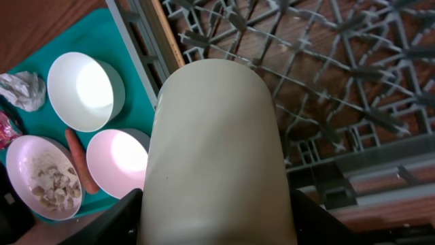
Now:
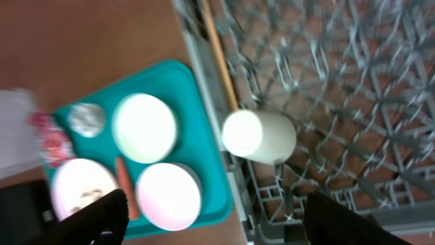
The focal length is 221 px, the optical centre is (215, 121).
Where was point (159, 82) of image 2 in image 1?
[93, 37]
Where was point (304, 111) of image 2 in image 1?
[256, 51]
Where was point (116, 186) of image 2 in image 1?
[71, 162]
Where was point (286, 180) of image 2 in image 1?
hidden
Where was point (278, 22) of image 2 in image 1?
out of view
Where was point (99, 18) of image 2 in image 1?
out of view
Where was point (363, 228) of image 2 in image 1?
on the gripper
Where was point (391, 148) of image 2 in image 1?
[356, 88]
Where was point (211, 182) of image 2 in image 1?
hidden
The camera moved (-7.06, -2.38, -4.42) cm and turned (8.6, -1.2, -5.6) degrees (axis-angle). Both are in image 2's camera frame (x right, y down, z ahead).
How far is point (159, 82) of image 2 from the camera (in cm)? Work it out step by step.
Match in image 1: (93, 37)
Lens distortion: small
With the camera's turn undone = (93, 37) rotated by (-8.6, 1.2, 5.6) degrees = (111, 63)
Shift in x = 111 - 159 = -48 px
Pixels from centre = 111 - 215 = -104 px
Depth = (focal length * move right - pixels from centre * move ahead) / shift = (221 * (-7.06) - (-104) * (-4.42)) / (-48) = (-1560.26 - 459.68) / (-48) = -2019.94 / (-48) = 42.1 cm
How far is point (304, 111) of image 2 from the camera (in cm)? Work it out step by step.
Match in image 1: (256, 51)
Lens distortion: small
With the camera's turn undone = (256, 51) rotated by (-8.6, 1.2, 5.6) degrees = (264, 90)
Shift in x = 264 - 304 = -40 px
Pixels from centre = 264 - 215 = 49 px
Depth = (focal length * move right - pixels from centre * move ahead) / shift = (221 * (-7.06) - 49 * (-4.42)) / (-40) = (-1560.26 - (-216.58)) / (-40) = -1343.68 / (-40) = 33.6 cm
